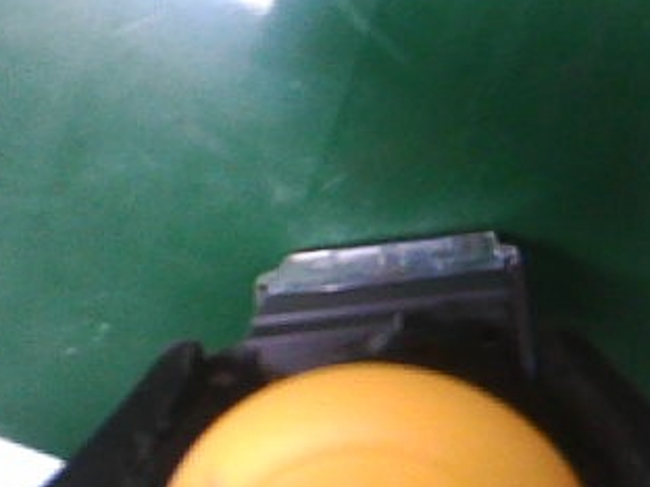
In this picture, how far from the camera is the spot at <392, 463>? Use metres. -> 0.084 metres.
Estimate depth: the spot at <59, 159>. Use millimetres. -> 161 millimetres.
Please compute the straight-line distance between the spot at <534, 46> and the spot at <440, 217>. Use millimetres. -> 30 millimetres.
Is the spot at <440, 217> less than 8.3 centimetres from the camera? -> No.
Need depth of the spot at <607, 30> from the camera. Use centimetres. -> 14.9 centimetres.
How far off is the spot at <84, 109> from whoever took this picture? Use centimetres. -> 15.9 centimetres.
